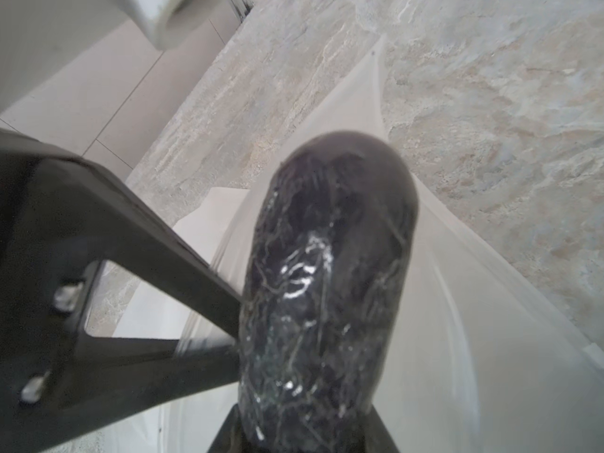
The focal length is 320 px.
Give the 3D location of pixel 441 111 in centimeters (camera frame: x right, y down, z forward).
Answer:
(13.4, -10.3, 30.8)

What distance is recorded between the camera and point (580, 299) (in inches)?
7.71

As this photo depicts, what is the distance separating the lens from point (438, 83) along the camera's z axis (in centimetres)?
32.5

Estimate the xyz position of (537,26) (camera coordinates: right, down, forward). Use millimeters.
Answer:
(224, -177, 307)

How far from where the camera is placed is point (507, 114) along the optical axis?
0.28 metres

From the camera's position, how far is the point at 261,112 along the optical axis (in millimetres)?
443

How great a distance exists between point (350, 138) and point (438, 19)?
1.292ft

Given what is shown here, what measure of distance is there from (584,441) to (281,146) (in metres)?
0.34

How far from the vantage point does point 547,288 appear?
0.21 m

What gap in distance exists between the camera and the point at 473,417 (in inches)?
7.49

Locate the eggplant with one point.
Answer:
(331, 277)

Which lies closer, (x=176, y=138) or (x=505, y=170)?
(x=505, y=170)

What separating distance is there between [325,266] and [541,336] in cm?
20.3

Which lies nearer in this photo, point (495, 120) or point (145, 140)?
point (495, 120)

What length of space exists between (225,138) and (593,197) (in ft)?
1.31

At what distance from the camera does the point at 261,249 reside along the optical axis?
68 millimetres

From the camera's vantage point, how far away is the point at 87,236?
0.07 meters

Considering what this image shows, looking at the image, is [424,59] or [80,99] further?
[80,99]
